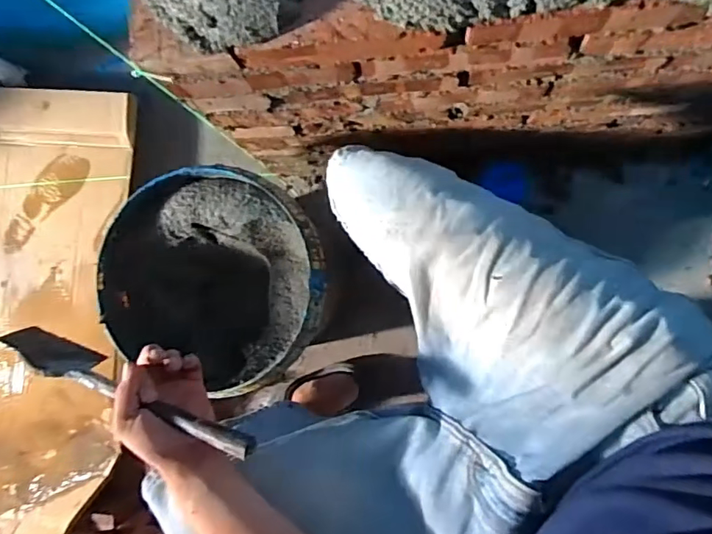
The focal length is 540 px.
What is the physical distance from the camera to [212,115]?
71.2 cm

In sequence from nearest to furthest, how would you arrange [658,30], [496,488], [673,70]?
1. [496,488]
2. [658,30]
3. [673,70]

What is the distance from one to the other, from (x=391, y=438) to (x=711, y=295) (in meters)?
0.720

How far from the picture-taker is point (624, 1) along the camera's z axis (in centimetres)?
47.8

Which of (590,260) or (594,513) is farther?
(590,260)

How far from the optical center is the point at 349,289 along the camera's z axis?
107.0 centimetres

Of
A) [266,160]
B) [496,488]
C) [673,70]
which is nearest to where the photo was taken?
[496,488]

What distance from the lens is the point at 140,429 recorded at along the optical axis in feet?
1.688

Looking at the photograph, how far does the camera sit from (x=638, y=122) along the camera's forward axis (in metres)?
0.842

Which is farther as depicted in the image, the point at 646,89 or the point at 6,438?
the point at 6,438

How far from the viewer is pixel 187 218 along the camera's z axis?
75.8 cm

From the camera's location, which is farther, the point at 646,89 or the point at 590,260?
the point at 646,89

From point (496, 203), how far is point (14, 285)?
3.136 ft

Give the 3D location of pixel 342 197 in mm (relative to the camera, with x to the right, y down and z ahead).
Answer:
(-16, -78, 601)

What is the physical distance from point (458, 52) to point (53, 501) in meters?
1.076

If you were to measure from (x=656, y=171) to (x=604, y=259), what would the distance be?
0.635m

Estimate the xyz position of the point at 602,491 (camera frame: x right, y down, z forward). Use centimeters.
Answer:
(16.9, 15.5, 37.1)

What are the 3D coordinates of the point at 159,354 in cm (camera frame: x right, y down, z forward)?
(-20.2, 9.0, 54.8)

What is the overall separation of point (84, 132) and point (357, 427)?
0.882 metres

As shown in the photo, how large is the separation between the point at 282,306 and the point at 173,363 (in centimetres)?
27.6

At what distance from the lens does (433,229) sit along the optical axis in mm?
510

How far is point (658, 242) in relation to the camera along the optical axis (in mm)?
952

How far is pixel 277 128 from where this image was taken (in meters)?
0.791
